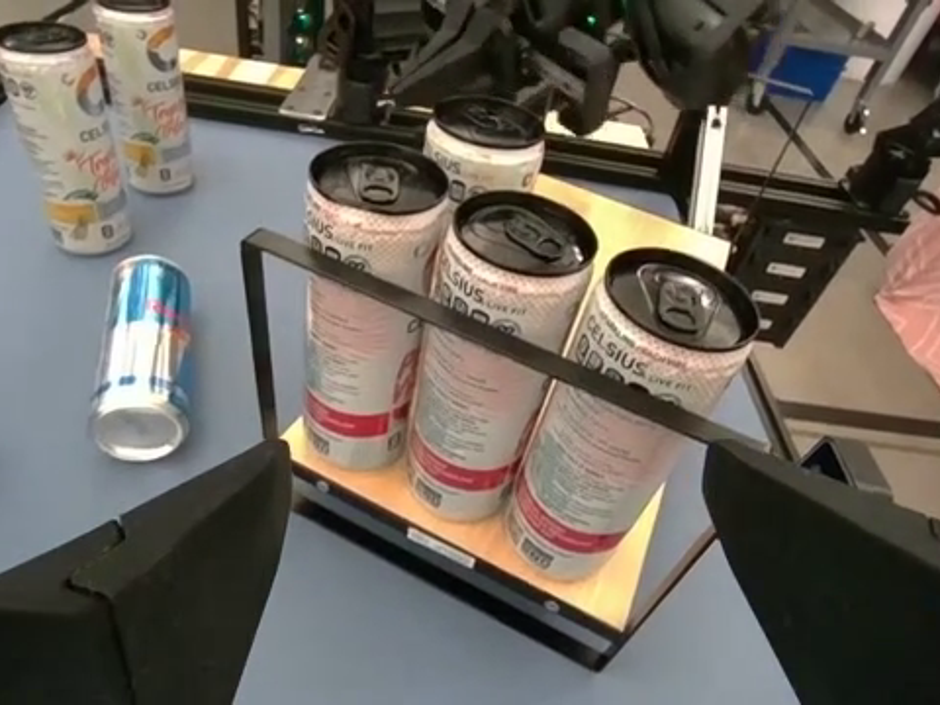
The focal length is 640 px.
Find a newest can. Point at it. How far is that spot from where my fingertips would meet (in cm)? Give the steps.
Where the fingertips would meet: pixel (499, 469), depth ≈ 11.0 cm
Newest can: pixel (49, 71), depth ≈ 38.7 cm
Ahead = object depth - fingertip depth = 38.7 - 11.0 = 27.7 cm
Right of the fingertips ≈ -25.2 cm
Down from the fingertips ≈ -19.7 cm
Total distance = √(ahead² + right² + down²) = √(27.7² + (-25.2)² + (-19.7)²) = 42.3 cm
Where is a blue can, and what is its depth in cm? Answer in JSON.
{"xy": [141, 402], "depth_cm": 33.7}
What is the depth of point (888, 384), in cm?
201.2
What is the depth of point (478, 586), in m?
0.334
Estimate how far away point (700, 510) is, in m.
0.404
